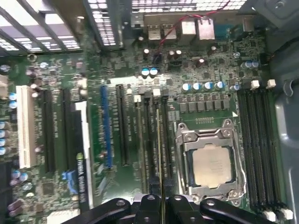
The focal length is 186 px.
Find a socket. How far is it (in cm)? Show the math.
Pixel: (189, 137)
Edge pixels: (177, 163), (240, 158)
Span in the image = √((240 - 177)² + (163 - 158)²) = 63 px
True span ≈ 7.5 cm
Distance from the camera = focal length × true span / span in the image = 186 × 7.5 / 63 = 22.1 cm
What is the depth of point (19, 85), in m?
0.204
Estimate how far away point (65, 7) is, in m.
0.133
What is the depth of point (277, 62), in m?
0.216
